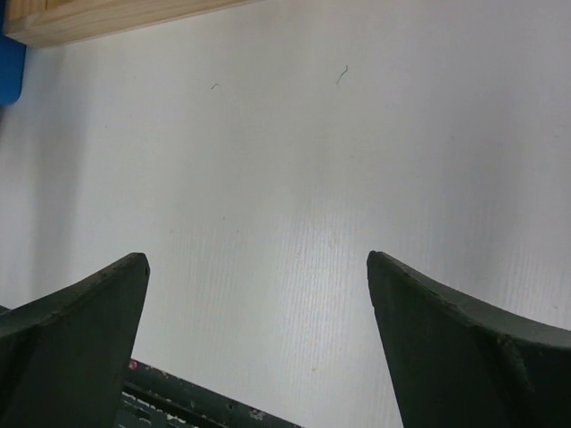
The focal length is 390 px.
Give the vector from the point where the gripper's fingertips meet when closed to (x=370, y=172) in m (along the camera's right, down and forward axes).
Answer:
(0.081, -0.051, 0.170)

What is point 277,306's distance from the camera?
35.0 centimetres

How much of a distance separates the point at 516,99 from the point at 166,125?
32.6 centimetres

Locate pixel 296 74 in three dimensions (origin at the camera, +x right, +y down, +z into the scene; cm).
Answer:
(1.0, -12.7, 35.3)

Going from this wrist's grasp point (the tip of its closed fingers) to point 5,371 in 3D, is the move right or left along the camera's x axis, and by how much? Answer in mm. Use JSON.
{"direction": "left", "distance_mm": 36}

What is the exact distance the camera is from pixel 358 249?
12.61 inches

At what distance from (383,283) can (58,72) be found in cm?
56.5

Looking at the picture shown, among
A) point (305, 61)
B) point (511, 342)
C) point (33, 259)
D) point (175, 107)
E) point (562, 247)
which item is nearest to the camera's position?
point (511, 342)

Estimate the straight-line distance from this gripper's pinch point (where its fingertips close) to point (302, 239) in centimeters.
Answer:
19.5

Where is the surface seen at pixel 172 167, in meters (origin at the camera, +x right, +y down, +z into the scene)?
(-0.124, -0.051, 0.414)

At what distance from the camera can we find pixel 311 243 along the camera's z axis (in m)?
0.34

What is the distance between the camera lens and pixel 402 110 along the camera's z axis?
0.31 m

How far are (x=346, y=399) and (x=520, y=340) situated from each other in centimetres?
28.3

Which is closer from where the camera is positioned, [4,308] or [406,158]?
[406,158]

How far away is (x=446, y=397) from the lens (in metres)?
0.09

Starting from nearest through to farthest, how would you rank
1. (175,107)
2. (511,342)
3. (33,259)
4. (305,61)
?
(511,342), (305,61), (175,107), (33,259)

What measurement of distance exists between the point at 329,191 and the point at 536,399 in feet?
0.91

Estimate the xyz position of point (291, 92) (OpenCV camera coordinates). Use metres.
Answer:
(0.005, -0.111, 0.355)

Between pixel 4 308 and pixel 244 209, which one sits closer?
pixel 244 209

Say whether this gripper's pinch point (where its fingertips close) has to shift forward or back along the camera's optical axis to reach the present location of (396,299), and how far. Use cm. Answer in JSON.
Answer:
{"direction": "back", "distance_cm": 3.1}

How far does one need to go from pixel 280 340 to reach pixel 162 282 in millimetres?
150

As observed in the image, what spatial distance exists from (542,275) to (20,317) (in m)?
0.29

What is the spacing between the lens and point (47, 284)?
503 mm

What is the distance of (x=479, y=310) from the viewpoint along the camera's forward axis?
91mm

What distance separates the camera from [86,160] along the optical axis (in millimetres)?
478

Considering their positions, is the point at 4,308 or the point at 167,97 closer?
the point at 167,97

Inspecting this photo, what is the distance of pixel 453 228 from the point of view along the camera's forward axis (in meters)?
0.29
